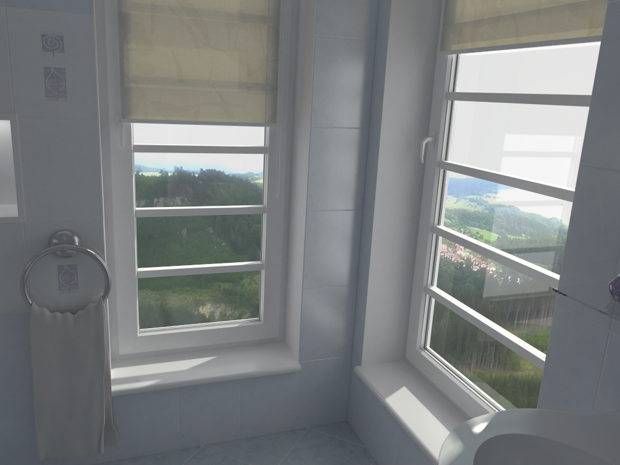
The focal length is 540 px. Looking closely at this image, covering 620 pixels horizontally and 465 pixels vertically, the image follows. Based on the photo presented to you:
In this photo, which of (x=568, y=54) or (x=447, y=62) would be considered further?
(x=447, y=62)

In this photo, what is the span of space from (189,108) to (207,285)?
29.3 inches

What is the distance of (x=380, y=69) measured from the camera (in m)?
2.05

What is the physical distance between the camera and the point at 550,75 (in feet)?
5.03

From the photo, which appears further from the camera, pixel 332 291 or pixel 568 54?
pixel 332 291

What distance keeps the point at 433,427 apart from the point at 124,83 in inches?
65.7

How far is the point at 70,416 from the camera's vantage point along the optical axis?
1.96m

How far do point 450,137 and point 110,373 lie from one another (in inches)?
61.5

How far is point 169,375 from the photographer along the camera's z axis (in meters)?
2.16

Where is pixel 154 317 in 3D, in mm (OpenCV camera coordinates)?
(-654, 358, 2261)

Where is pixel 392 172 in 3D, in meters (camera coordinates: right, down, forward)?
(0.33, -0.24, 2.13)

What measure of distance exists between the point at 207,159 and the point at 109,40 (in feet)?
1.83

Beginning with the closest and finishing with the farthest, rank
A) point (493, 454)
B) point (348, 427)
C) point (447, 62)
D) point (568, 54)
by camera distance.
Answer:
point (493, 454) < point (568, 54) < point (447, 62) < point (348, 427)

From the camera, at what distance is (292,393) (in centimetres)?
235

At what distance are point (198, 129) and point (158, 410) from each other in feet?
3.71

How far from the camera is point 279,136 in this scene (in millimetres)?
2231

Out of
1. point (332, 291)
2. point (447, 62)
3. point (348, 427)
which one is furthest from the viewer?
point (348, 427)

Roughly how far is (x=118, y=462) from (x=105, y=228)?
0.93 m

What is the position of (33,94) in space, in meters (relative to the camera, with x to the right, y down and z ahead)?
(-0.89, -0.44, 1.73)

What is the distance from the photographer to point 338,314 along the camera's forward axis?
7.63 ft

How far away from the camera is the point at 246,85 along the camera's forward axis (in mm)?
2117

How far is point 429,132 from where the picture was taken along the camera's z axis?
82.5 inches

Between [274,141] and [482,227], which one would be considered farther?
[274,141]
